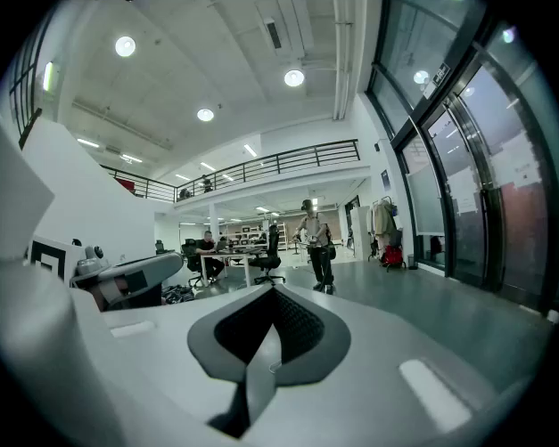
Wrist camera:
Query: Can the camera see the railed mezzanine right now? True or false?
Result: true
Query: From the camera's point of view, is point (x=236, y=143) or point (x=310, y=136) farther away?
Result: point (x=236, y=143)
